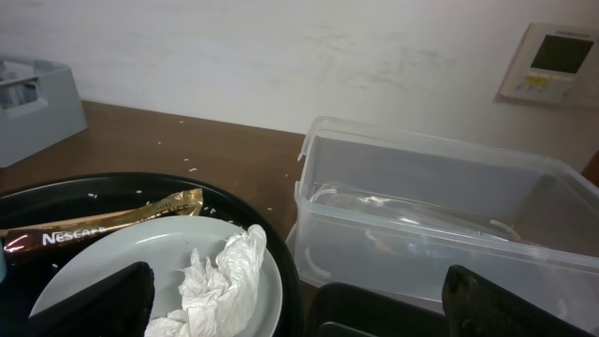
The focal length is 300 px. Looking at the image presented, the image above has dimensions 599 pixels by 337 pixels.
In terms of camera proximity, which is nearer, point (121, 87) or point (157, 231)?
point (157, 231)

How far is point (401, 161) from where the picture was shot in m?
0.40

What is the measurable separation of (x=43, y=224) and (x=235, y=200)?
0.621ft

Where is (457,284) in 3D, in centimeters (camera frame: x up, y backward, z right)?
(-3.4, -8.7, 4.7)

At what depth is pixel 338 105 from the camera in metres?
0.60

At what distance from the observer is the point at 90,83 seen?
0.61 meters

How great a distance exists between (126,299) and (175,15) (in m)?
0.58

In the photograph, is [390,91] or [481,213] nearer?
[481,213]

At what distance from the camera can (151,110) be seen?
2.068ft

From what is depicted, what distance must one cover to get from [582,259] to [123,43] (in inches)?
28.13

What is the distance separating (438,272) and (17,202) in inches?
17.04

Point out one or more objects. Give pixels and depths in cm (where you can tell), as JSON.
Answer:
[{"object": "small control panel", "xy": [548, 61], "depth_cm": 52.1}, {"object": "plate", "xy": [123, 262]}]

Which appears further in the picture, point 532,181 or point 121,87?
point 121,87

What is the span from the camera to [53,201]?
1.137ft

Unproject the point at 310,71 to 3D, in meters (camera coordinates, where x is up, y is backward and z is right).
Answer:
(0.180, -0.569, 0.025)

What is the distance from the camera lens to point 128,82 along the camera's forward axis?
0.61m

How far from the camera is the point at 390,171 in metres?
0.41

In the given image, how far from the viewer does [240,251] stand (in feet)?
0.90
